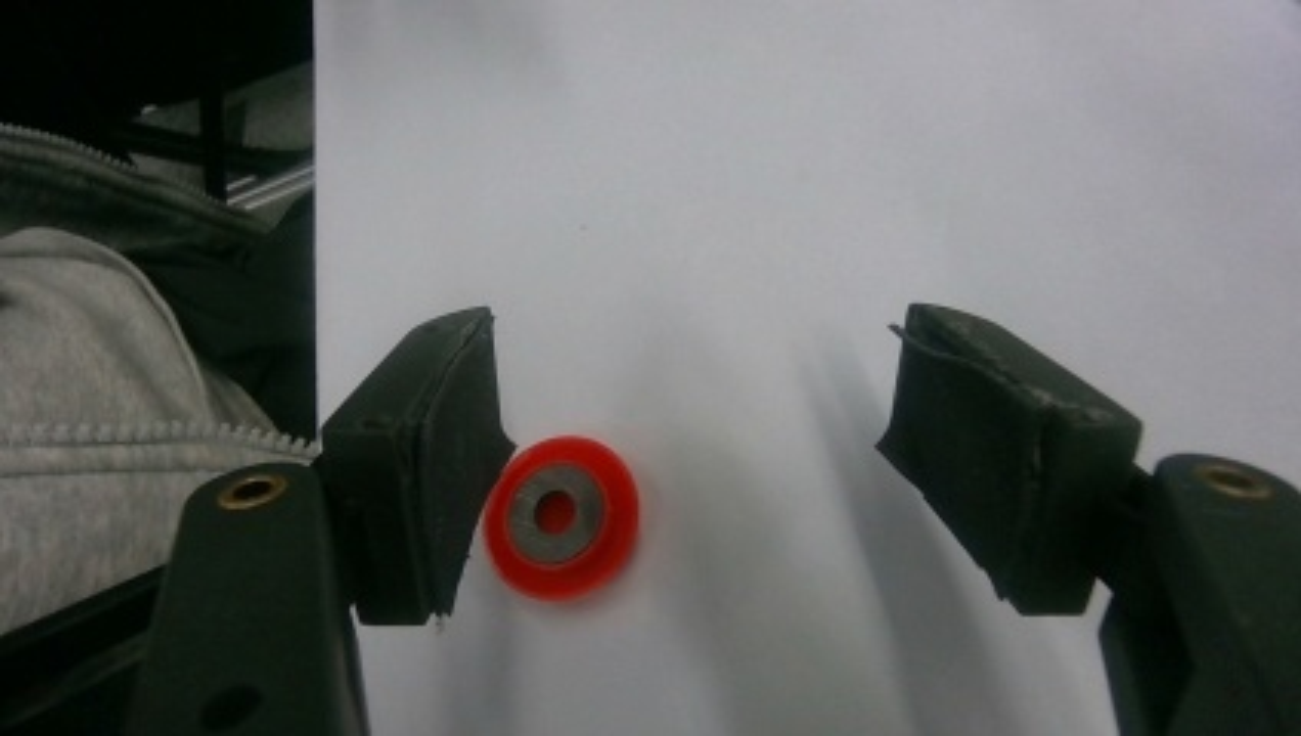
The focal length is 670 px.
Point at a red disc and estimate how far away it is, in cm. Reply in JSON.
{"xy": [553, 575], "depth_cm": 11.1}
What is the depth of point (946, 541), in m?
0.108
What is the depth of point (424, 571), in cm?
6.7
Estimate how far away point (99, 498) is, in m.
0.145
